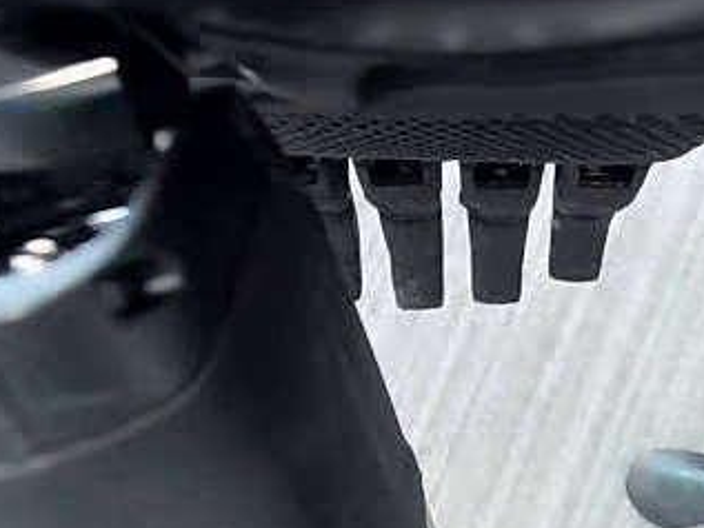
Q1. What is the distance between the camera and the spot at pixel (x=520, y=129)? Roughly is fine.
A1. 3 in

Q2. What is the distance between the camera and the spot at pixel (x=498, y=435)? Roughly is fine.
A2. 28 in

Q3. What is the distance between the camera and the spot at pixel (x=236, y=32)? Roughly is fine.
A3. 2 in

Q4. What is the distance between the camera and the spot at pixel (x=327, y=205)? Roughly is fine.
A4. 5 in

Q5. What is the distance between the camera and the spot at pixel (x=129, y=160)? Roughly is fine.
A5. 2 in

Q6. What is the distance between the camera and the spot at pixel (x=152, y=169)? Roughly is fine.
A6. 2 in

